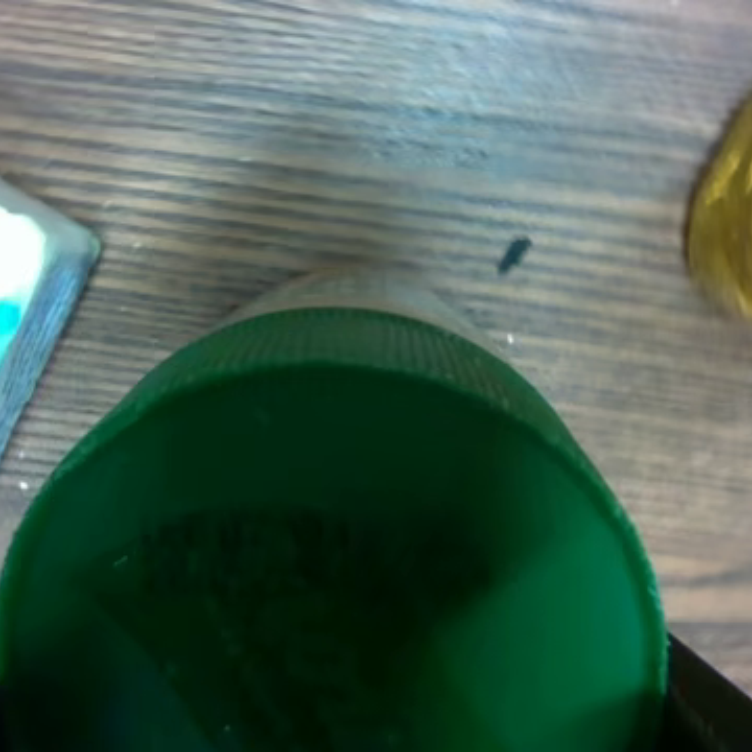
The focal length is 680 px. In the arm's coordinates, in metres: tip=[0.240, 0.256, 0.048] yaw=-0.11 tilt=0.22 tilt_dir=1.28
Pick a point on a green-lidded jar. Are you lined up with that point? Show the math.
Green-lidded jar: at (329, 571)
Going straight down, the gripper lands at: (340, 476)
Error right in the picture ≈ -0.003 m
Error up in the picture ≈ 0.024 m (measured parallel to the ground, though from here the point appears below the landing spot)
Picture right, in the arm's axes = (cos(yaw), sin(yaw)) = (cos(-0.11), sin(-0.11)) = (0.994, -0.110)
Picture up, in the arm's axes = (-sin(yaw), cos(yaw)) = (0.110, 0.994)
Move = error right × picture right + error up × picture up = -0.003 × (0.994, -0.110) + 0.024 × (0.110, 0.994) = (0.000, 0.024) m
New position = tip + move = (0.240, 0.256) + (0.000, 0.024) = (0.240, 0.280) m
Distance to move = √(0.000² + 0.024²) = 0.024 m
Lined up (within 0.02 m)? 0.024 ≥ 0.02, so no
